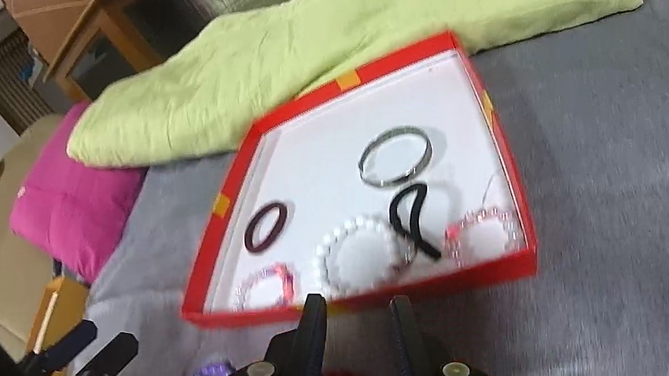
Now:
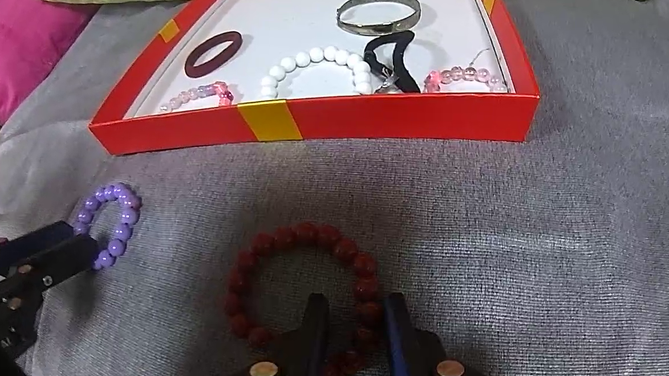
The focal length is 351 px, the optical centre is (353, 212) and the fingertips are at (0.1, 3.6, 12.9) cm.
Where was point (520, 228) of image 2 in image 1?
[534, 365]
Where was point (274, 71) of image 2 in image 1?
[320, 250]
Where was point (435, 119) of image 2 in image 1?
[454, 286]
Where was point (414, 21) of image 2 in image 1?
[427, 161]
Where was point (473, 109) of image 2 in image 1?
[486, 273]
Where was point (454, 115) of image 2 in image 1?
[469, 280]
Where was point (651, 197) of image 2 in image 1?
[668, 282]
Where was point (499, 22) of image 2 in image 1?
[500, 146]
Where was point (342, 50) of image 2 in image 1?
[370, 217]
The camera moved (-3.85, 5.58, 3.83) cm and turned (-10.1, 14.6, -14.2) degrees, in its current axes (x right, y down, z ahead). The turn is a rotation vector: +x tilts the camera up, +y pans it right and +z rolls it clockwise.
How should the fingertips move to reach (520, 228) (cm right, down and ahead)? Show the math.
Match in image 1: (534, 365)
Lens distortion: too large to triangulate
Depth ≈ 13.4 cm
Right of the camera ≈ 6.9 cm
Down from the camera ≈ 0.7 cm
From the fingertips = (right, down, depth) - fingertips = (6.9, 0.7, 13.4) - (0.1, 3.6, 12.9) = (6.8, -2.9, 0.5) cm
Between the fingers? no
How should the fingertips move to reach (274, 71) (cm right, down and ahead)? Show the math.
Match in image 1: (320, 250)
Lens distortion: too large to triangulate
Depth ≈ 19.9 cm
Right of the camera ≈ -4.8 cm
Down from the camera ≈ -8.7 cm
From the fingertips = (right, down, depth) - fingertips = (-4.8, -8.7, 19.9) - (0.1, 3.6, 12.9) = (-4.9, -12.3, 7.0) cm
Between the fingers? no
